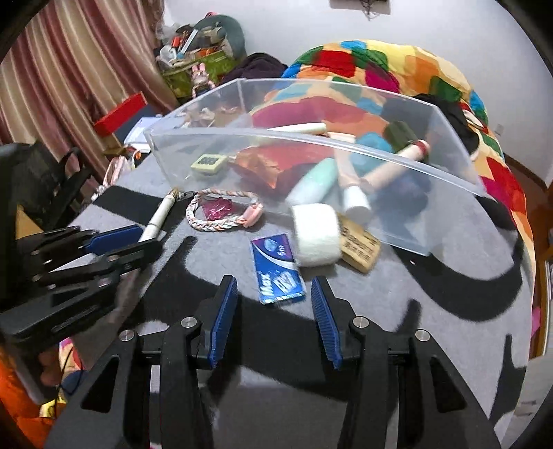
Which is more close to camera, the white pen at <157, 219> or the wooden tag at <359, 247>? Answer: The nearer one is the wooden tag.
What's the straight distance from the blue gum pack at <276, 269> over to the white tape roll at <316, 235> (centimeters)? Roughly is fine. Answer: Straight line: 4 cm.
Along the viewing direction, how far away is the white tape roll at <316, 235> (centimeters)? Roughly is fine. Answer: Roughly 11 cm.
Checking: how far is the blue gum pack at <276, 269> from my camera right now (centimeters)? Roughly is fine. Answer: Approximately 13 cm.
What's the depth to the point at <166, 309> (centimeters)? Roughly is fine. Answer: It's roughly 13 cm from the lens.
